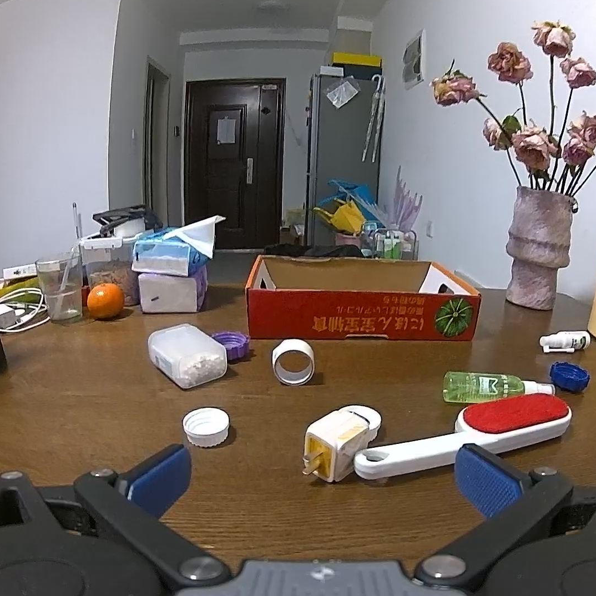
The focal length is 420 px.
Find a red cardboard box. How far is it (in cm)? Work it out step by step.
Location: (312, 299)
Opposite edges: (246, 297), (480, 300)
Size in the image = √((480 − 246)² + (300 − 297)²) = 234 px
Physical size ≈ 32.1 cm
Distance = focal length × physical size / size in the image = 420 × 32.1 / 234 = 57.6 cm
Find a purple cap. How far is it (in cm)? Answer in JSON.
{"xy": [235, 342], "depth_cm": 51.4}
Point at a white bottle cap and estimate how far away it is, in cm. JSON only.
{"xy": [531, 387], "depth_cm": 40.6}
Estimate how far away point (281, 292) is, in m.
0.529
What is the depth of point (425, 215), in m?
2.098
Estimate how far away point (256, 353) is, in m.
0.515
